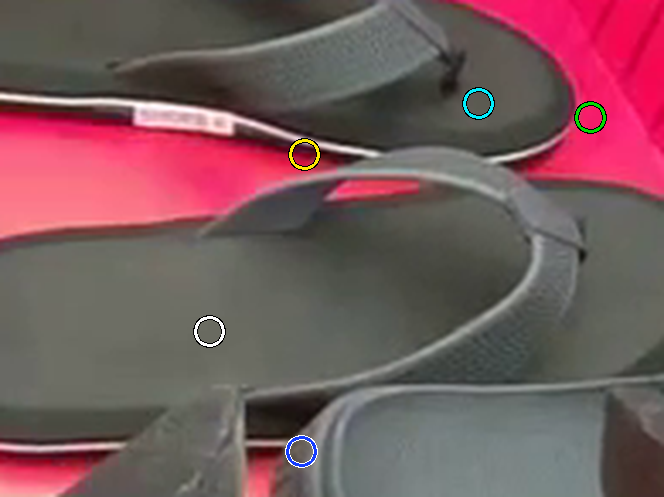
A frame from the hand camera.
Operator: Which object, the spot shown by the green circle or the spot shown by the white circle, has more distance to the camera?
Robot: the spot shown by the green circle
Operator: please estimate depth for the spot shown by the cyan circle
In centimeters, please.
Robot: 47.0 cm
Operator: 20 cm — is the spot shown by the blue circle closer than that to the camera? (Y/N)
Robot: N
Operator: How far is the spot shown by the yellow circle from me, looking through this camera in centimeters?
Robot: 45.6 cm
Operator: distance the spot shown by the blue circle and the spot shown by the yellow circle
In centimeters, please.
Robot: 23.3 cm
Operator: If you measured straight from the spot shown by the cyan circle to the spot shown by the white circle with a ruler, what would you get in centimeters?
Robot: 16.8 cm
